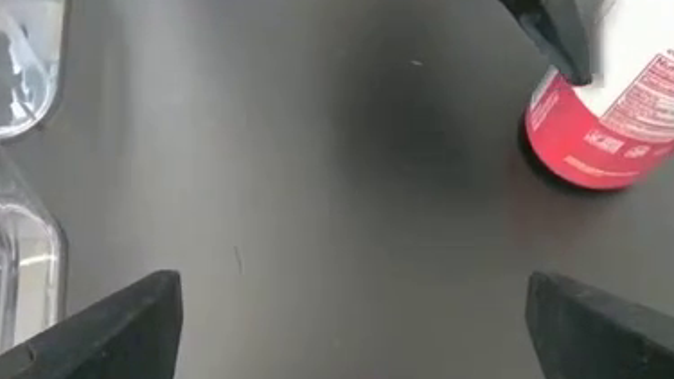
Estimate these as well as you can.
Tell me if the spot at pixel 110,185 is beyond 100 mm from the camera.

Yes.

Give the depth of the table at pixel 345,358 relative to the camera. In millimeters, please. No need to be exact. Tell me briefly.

The table at pixel 345,358 has a depth from the camera of 256 mm.

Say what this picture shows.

A gripper is held over a dark grey surface with a red-and-white container at the right and clear plastic trays or containers at the left.

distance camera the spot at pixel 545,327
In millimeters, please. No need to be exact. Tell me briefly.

The distance between the lens and the spot at pixel 545,327 is 101 mm.

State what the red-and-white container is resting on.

The red-and-white container is resting on a dark grey surface.

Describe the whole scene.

The view looks down on a mostly bare, dark grey surface with dark gripper fingers at the lower corners. A red-and-white container with printed text is at the upper right, with a black object in front of it reaching in from the top edge. Parts of clear plastic containers are visible along the left edge.

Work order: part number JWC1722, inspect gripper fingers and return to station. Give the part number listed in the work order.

JWC1722

